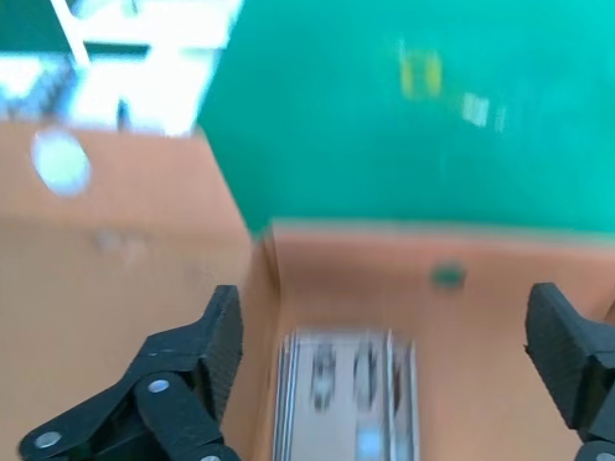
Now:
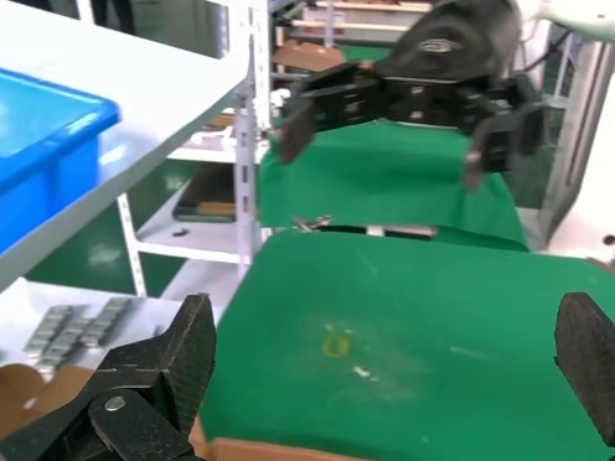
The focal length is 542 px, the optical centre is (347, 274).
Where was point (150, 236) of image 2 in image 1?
[94, 17]
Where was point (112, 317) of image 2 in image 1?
[48, 95]
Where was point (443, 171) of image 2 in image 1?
out of view
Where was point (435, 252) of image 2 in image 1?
out of view
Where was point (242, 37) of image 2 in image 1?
out of view
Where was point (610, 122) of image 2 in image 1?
out of view
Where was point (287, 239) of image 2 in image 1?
out of view
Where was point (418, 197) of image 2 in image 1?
out of view
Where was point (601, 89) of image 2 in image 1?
out of view
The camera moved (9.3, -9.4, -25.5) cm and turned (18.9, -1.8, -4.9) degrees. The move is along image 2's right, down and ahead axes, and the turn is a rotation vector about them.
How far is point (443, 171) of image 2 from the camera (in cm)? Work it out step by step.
Match in image 1: out of view, so can't triangulate
Depth ≈ 136.6 cm
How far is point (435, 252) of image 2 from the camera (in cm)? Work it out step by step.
Match in image 1: out of view, so can't triangulate
Depth ≈ 88.5 cm
